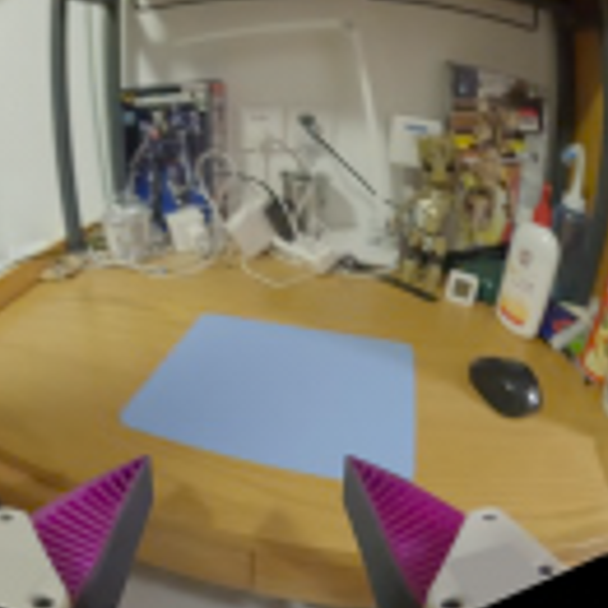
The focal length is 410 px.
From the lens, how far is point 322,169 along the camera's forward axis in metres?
0.745

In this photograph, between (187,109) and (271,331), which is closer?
(271,331)

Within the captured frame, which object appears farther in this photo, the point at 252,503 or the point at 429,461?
the point at 429,461

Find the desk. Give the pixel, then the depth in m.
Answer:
(48, 382), 0.382 m

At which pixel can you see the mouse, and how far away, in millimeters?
(508, 387), 373 millimeters

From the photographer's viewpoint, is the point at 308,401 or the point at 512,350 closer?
the point at 308,401

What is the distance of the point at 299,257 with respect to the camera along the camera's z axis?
657 mm

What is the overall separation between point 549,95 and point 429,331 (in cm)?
54.8

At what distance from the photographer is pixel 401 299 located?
1.928ft

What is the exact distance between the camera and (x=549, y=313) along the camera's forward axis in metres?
0.515

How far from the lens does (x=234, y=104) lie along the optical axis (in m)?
0.704

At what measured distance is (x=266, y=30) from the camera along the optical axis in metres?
0.625

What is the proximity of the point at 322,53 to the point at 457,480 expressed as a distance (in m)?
0.692

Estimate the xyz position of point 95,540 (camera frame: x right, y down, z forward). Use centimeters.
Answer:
(-5.5, 6.6, 8.7)

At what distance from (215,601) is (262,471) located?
3.001 feet

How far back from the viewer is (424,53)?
608 mm

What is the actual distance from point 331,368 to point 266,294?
18.7cm

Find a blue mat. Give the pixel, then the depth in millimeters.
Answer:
(271, 392), 400 millimeters

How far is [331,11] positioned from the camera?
59.2 centimetres

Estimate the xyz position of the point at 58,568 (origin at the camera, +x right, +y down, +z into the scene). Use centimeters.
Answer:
(-5.7, 6.5, 6.9)
